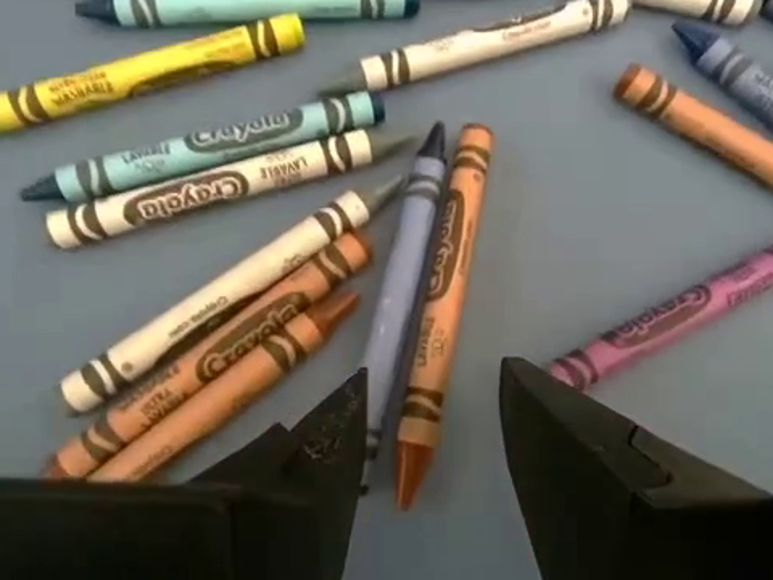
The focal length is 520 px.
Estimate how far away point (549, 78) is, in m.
0.143
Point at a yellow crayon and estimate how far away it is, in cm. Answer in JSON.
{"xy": [57, 97], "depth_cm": 12.8}
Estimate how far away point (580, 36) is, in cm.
14.7
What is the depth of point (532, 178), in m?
0.134
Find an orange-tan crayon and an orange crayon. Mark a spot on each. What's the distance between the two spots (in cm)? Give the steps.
Orange-tan crayon: at (461, 215), depth ~ 12.3 cm
Orange crayon: at (297, 340), depth ~ 11.4 cm
Gap across the image ~ 4.7 cm
Depth gap = 12.3 - 11.4 = 0.9 cm
Total distance = sqrt(gap across the image**2 + depth gap**2) = sqrt(4.7**2 + 0.9**2) = 4.8 cm
